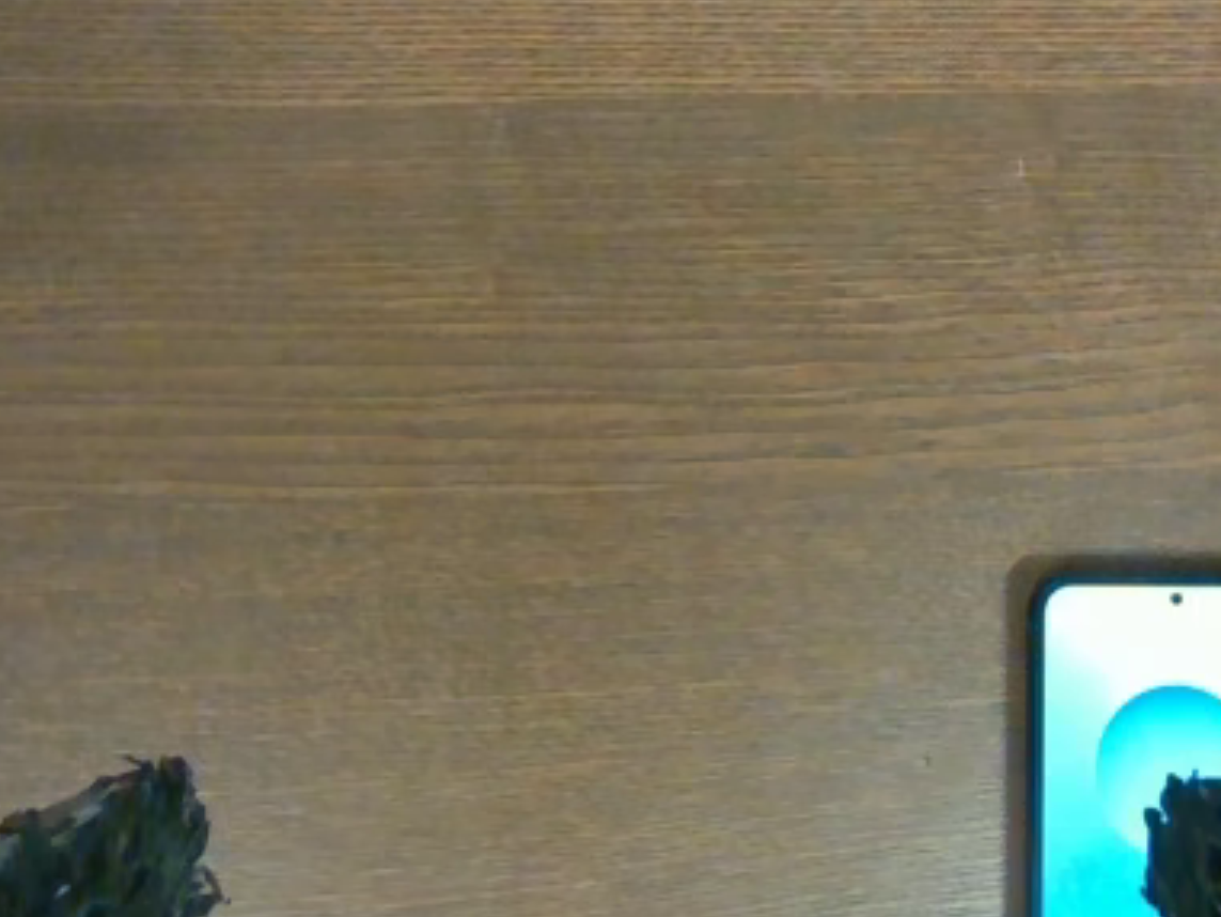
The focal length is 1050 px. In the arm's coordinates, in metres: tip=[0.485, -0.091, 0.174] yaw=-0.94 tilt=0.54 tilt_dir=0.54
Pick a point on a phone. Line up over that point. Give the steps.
Phone: at (1174, 658)
Where the gripper would land: (651, 641)
Offset right in the picture ≈ 0.140 m
Offset up in the picture ≈ -0.003 m
Picture right, in the arm's axes = (cos(yaw), sin(yaw)) = (cos(-0.94), sin(-0.94)) = (0.590, -0.808)
Picture up, in the arm's axes = (-sin(yaw), cos(yaw)) = (0.808, 0.590)
Move = offset right × picture right + offset up × picture up = 0.140 × (0.590, -0.808) + (-0.003) × (0.808, 0.590) = (0.080, -0.115) m
New position = tip + move = (0.485, -0.091) + (0.080, -0.115) = (0.565, -0.206) m
Length of the move = √(0.080² + (-0.115)²) = 0.140 m
Lined up already (within 0.02 m)? 0.140 ≥ 0.02, so no
